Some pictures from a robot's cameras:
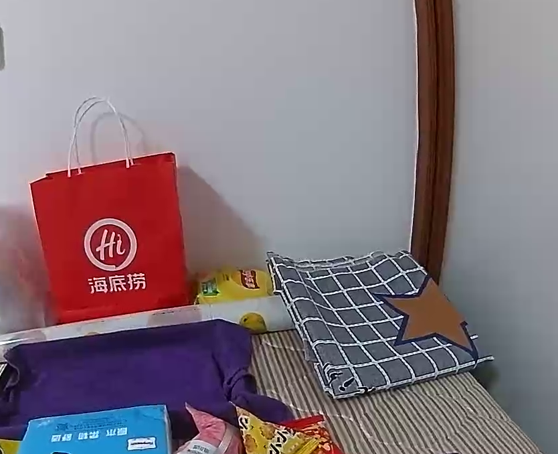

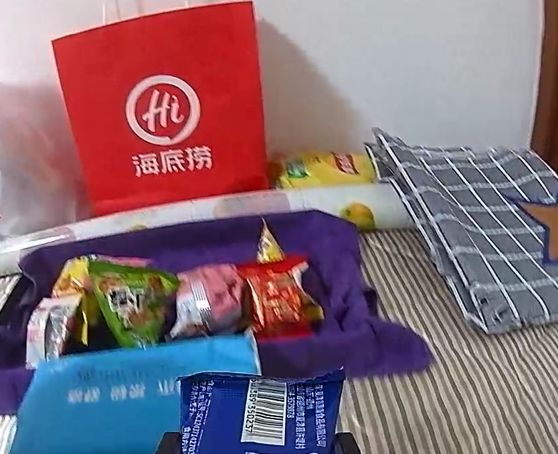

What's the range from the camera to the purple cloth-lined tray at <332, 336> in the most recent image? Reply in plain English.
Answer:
278 millimetres.
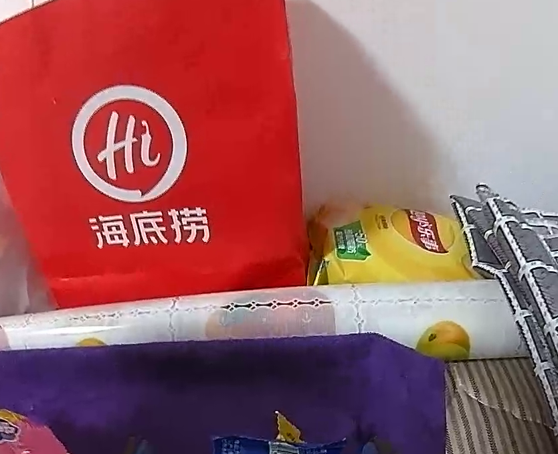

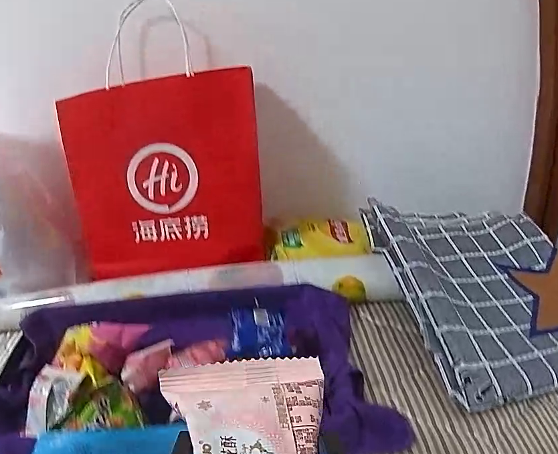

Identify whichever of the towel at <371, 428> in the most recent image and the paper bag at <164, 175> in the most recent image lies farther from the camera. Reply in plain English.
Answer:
The paper bag, I'd say.
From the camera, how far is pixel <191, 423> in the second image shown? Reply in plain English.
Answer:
I'd say 107 millimetres.
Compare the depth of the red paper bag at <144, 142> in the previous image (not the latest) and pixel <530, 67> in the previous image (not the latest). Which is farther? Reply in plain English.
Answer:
Pixel <530, 67> in the previous image (not the latest) is deeper.
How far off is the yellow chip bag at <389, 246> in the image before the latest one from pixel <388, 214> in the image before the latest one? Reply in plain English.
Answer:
Just about 47 millimetres.
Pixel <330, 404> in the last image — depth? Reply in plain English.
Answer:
Looks like 300 millimetres.
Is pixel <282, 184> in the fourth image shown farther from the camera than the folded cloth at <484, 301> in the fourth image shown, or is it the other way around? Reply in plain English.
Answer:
The farther one is pixel <282, 184> in the fourth image shown.
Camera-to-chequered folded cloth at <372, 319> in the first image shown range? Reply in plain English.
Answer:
Maybe 600 millimetres.
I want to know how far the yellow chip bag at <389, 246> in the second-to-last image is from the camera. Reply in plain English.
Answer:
It's 331 millimetres away.
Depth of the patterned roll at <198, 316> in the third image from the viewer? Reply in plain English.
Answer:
About 264 millimetres.
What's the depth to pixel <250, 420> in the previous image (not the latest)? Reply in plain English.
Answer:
Roughly 230 millimetres from the viewpoint.
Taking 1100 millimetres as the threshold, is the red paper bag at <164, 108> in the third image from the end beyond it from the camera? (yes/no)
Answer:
No
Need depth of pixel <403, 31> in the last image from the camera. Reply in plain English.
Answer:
It's roughly 522 millimetres from the lens.
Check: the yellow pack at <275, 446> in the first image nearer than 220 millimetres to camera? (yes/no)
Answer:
No
